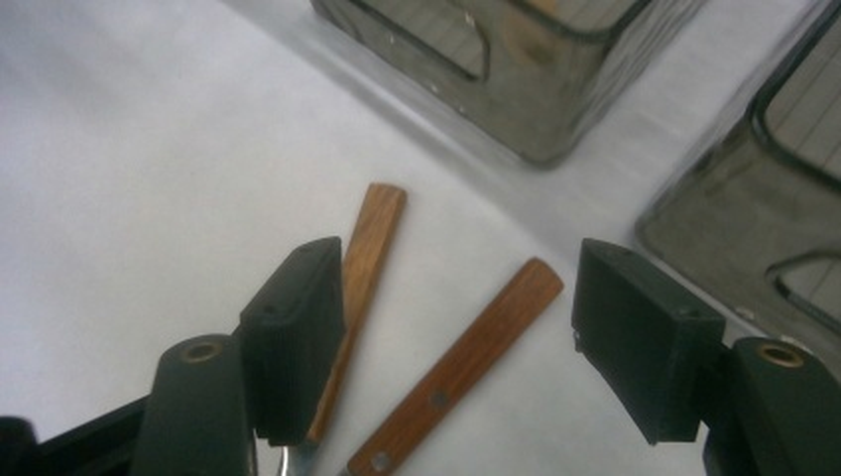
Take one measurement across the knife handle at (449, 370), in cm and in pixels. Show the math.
Physical span ≈ 1.4 cm
Edge pixels: (438, 360), (469, 388)
Span in pixels = sqrt((469 - 438)^2 + (388 - 360)^2) = 42 px
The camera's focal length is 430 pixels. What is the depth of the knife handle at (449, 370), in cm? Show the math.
Distance = focal length * physical span / span in pixels = 430 * 1.4 / 42 = 14.3 cm
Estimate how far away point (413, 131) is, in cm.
19.2
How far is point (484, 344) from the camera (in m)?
0.15
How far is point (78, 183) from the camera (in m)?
0.20
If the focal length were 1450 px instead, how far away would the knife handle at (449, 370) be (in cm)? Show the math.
Distance = focal length * physical span / span in pixels = 1450 * 1.4 / 42 = 48.3 cm
